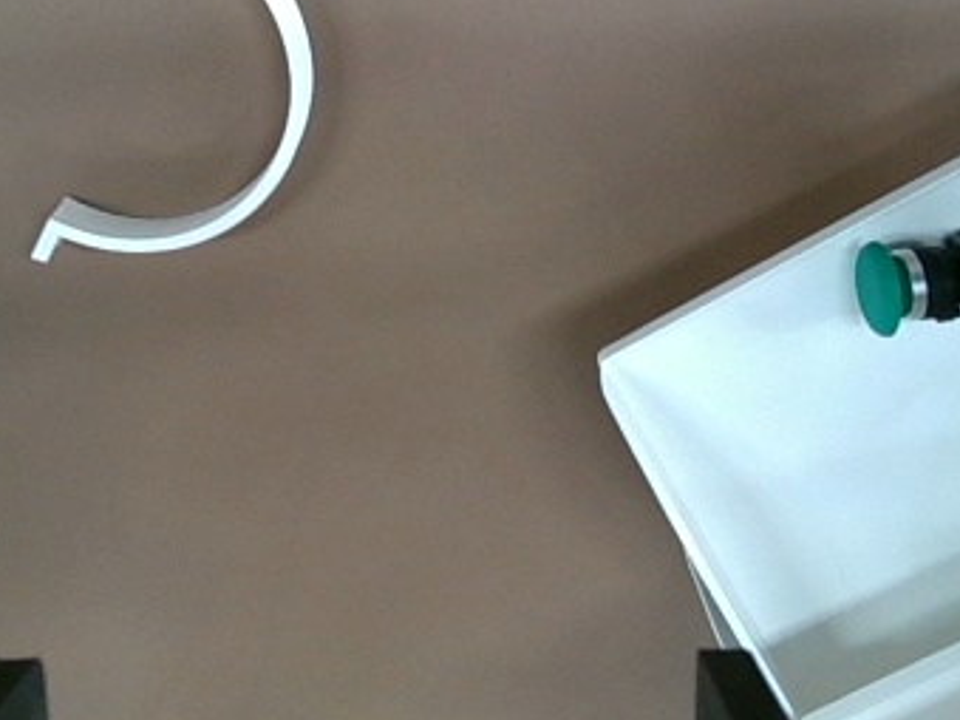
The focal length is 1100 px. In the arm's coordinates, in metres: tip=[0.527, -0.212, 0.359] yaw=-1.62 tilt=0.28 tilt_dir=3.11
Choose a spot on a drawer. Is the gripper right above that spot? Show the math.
Drawer: pixel (893, 508)
Going straight down, the gripper lands at: (419, 109)
Gap right in the picture: about 0.208 m
Gap up in the picture: about -0.165 m
Picture right, in the arm's axes = (cos(yaw), sin(yaw)) = (cos(-1.62), sin(-1.62)) = (-0.049, -0.999)
Picture up, in the arm's axes = (-sin(yaw), cos(yaw)) = (0.999, -0.049)
Move = gap right * picture right + gap up * picture up = 0.208 * (-0.049, -0.999) + (-0.165) * (0.999, -0.049) = (-0.175, -0.200) m
Goal = tip + move = (0.527, -0.212) + (-0.175, -0.200) = (0.352, -0.412) m
Length of the move = sqrt((-0.175)^2 + (-0.200)^2) = 0.266 m
Lined up (within 0.02 m)? 0.266 >= 0.02, so no
